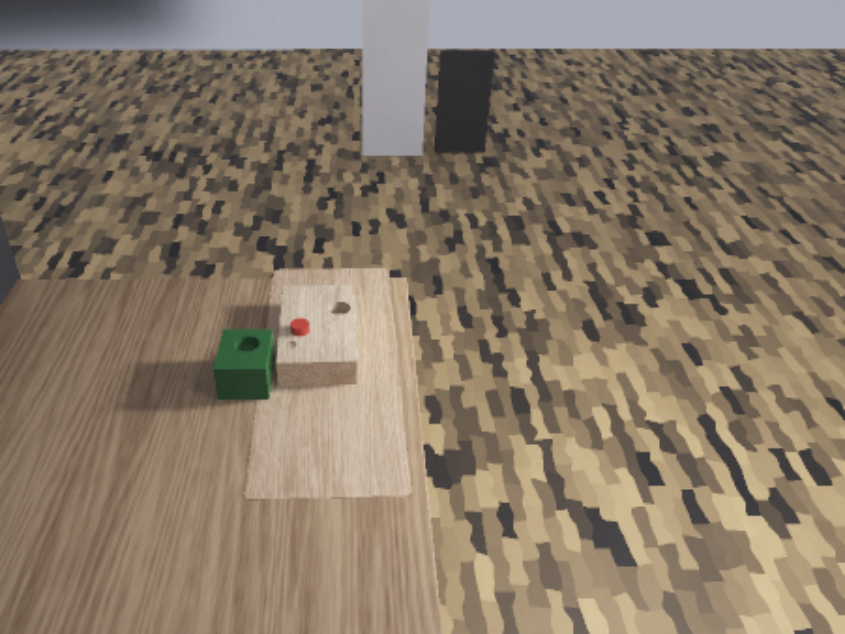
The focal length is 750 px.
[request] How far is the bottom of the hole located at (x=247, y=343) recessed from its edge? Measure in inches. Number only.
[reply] 0.6
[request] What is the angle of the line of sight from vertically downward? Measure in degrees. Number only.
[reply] 55
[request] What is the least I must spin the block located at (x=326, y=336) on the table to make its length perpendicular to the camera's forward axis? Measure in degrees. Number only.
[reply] 84
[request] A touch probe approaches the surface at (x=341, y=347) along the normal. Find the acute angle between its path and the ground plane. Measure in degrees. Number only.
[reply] 90
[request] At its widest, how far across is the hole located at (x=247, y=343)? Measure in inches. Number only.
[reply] 1.5
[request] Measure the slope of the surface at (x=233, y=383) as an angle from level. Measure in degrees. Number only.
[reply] 90
